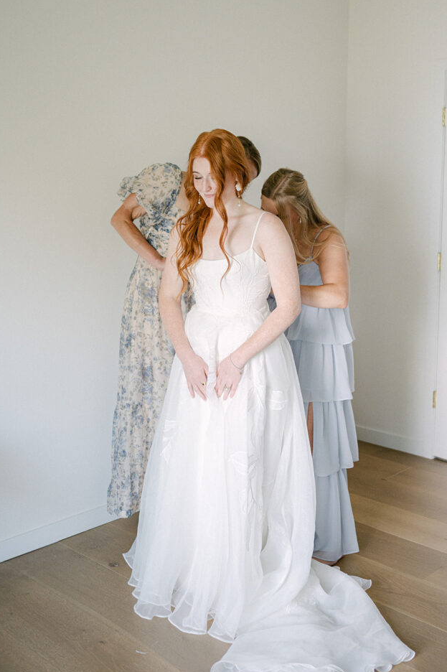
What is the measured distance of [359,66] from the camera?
13.5ft

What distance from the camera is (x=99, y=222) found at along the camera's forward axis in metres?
3.02

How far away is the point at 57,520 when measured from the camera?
3027 mm

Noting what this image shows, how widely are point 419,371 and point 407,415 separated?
287 millimetres

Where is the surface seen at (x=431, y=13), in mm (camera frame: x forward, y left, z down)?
(3703, -1140, -1767)

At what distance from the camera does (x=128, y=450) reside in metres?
2.95

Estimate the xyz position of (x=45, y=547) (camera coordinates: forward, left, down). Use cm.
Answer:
(298, 77, 92)

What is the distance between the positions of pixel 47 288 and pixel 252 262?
103 cm

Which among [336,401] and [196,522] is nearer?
[196,522]

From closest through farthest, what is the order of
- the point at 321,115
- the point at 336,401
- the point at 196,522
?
the point at 196,522, the point at 336,401, the point at 321,115

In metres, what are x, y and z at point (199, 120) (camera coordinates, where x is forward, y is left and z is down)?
(3.35, 0.12, -1.06)

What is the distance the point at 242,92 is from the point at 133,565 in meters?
2.40

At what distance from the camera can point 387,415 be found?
4.21 m

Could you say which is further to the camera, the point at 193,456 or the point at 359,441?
the point at 359,441

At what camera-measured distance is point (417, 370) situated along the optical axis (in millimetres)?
4033

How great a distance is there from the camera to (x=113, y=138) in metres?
3.00

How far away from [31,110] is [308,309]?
136 cm

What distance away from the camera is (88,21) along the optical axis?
9.36ft

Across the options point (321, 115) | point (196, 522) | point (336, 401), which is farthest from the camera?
point (321, 115)

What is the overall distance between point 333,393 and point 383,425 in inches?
64.4

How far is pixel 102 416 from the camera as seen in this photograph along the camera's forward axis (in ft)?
10.3

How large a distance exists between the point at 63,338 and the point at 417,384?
7.08 ft
